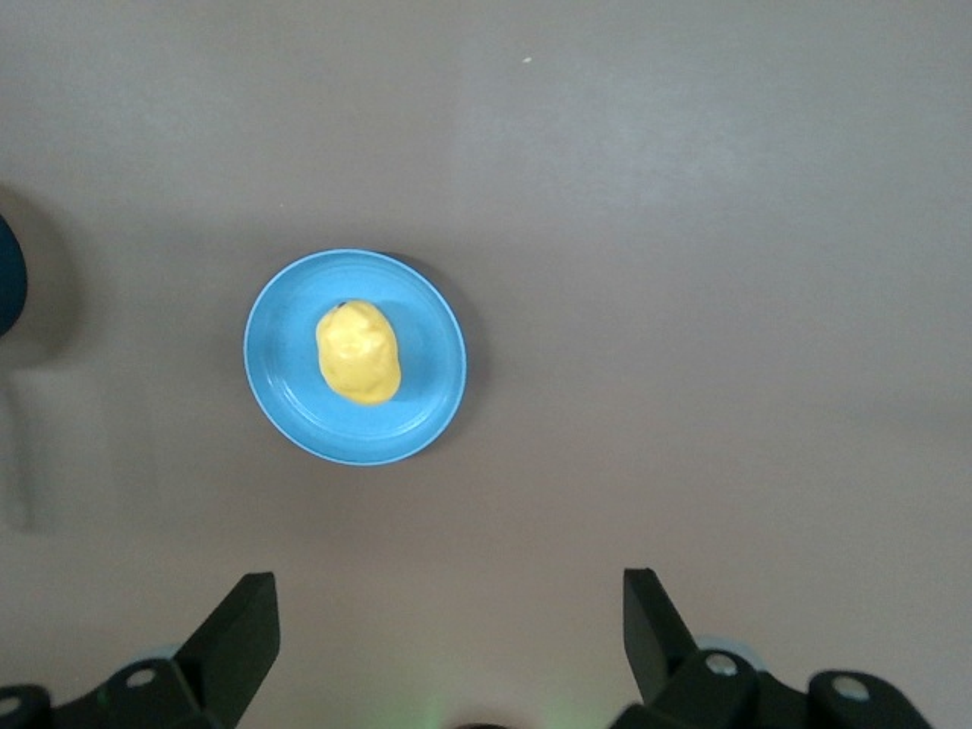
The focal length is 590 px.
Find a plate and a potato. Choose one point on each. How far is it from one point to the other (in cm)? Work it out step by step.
Plate: at (433, 359), depth ≈ 52.2 cm
Potato: at (359, 354), depth ≈ 47.9 cm
Difference across the image ≈ 5.7 cm
Depth difference = 52.2 - 47.9 = 4.3 cm
Distance = sqrt(difference across the image^2 + depth difference^2) = sqrt(5.7^2 + 4.3^2) = 7.1 cm
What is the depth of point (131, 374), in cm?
55.6
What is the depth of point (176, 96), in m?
0.48
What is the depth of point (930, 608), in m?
0.58
